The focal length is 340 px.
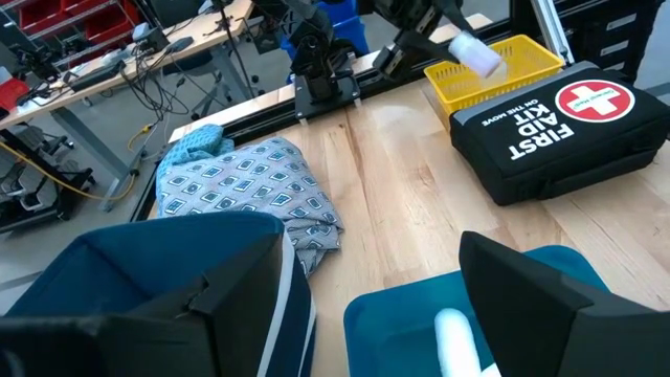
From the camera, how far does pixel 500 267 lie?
82 millimetres

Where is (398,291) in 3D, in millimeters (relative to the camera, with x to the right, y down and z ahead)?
(49, 81, 276)

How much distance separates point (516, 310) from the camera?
0.076m

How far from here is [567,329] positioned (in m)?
0.062

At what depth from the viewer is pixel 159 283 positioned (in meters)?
0.393

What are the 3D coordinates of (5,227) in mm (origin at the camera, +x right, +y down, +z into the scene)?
(-2420, 263, 2449)

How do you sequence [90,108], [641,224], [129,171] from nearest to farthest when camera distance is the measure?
[641,224] < [129,171] < [90,108]

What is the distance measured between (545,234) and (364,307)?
0.194 m

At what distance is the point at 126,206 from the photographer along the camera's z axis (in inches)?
93.10

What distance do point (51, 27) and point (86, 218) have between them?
111.97 inches

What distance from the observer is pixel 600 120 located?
0.328 m

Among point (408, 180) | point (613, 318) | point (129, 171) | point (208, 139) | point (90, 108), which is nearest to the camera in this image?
point (613, 318)

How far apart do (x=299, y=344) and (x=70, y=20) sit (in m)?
4.877

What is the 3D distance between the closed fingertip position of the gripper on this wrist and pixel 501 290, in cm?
4.1

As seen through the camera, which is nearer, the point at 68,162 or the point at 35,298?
the point at 35,298

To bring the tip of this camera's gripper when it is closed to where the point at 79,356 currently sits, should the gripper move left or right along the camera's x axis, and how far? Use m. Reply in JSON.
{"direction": "left", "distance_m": 0.038}

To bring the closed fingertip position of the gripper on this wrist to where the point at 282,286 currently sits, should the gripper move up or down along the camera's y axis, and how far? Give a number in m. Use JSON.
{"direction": "down", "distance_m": 0.050}

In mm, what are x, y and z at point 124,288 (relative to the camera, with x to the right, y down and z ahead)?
(-250, 113, 394)

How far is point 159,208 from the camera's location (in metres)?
0.408

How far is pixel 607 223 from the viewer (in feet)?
1.033

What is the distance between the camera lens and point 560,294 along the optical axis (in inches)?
2.58

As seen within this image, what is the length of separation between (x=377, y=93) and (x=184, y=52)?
1.401 m

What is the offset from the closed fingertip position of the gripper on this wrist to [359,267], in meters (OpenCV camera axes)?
(0.014, 0.065, 0.268)

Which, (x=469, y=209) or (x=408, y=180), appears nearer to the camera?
(x=469, y=209)

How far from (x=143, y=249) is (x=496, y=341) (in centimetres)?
37.7

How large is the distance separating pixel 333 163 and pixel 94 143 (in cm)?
256.4
